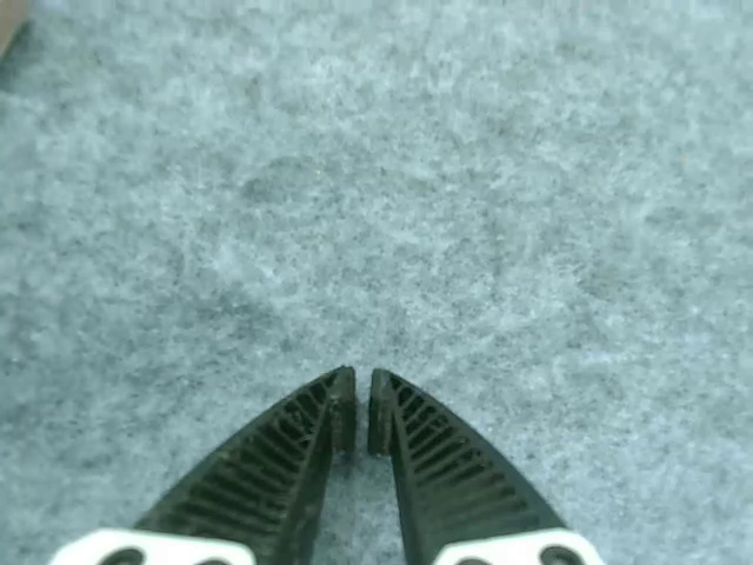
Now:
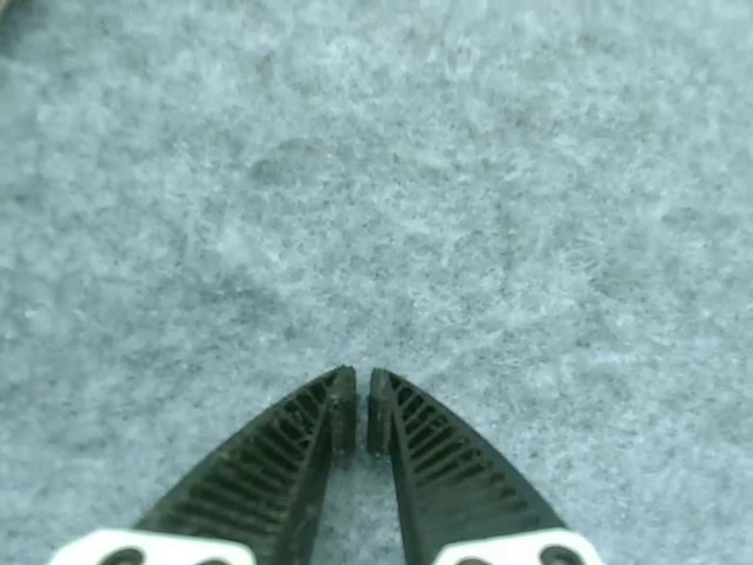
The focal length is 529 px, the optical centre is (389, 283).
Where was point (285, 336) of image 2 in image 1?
[281, 348]
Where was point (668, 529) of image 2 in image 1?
[667, 524]
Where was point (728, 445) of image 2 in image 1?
[724, 440]
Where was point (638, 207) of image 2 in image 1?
[622, 209]
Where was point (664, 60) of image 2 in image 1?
[642, 64]
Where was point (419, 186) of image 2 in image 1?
[407, 198]
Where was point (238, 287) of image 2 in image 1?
[234, 303]
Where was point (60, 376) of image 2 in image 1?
[66, 396]
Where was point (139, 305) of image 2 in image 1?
[140, 324]
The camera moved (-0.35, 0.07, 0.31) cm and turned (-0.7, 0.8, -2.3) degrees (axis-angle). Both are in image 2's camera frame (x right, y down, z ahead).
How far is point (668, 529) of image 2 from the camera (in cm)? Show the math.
Same point in image 1: (667, 524)
Lens distortion: small
With the camera's turn undone = (667, 524) rotated by (0.7, -0.8, 2.3) degrees = (647, 525)
Disparity in x = 647 - 668 = -21 px
Pixels from centre = 647 - 389 = 258 px
Depth = (focal length * move right - pixels from centre * move ahead) / disparity = (529 * (-0.35) - 258 * 0.31) / (-21) = (-185.15 - 79.98) / (-21) = -265.13 / (-21) = 12.6 cm
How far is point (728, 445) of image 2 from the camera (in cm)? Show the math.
Same point in image 1: (724, 440)
Lens distortion: small
With the camera's turn undone = (724, 440) rotated by (0.7, -0.8, 2.3) degrees = (706, 445)
Disparity in x = 706 - 728 = -22 px
Pixels from centre = 706 - 389 = 317 px
Depth = (focal length * move right - pixels from centre * move ahead) / disparity = (529 * (-0.35) - 317 * 0.31) / (-22) = (-185.15 - 98.27) / (-22) = -283.42 / (-22) = 12.9 cm
